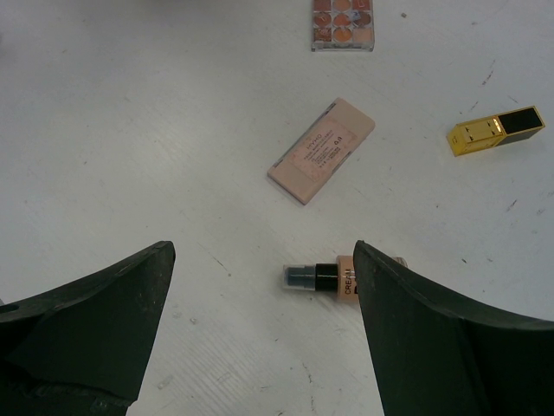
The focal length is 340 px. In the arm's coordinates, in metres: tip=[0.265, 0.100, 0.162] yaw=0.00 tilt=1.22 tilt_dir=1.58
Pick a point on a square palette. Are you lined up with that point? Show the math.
Square palette: pixel (341, 22)
Going straight down, the gripper lands at: (276, 289)
Offset right in the image ~ 0.069 m
Offset up in the image ~ 0.277 m
Image right, in the arm's axes = (cos(yaw), sin(yaw)) = (cos(0.00), sin(0.00)) = (1.000, 0.000)
Image up, in the arm's axes = (-sin(yaw), cos(yaw)) = (0.000, 1.000)
Move = offset right * image right + offset up * image up = 0.069 * (1.000, 0.000) + 0.277 * (0.000, 1.000) = (0.069, 0.277) m
New position = tip + move = (0.265, 0.100) + (0.069, 0.277) = (0.334, 0.377) m
Length of the move = sqrt(0.069**2 + 0.277**2) = 0.285 m
Lined up (within 0.02 m)? 0.285 >= 0.02, so no
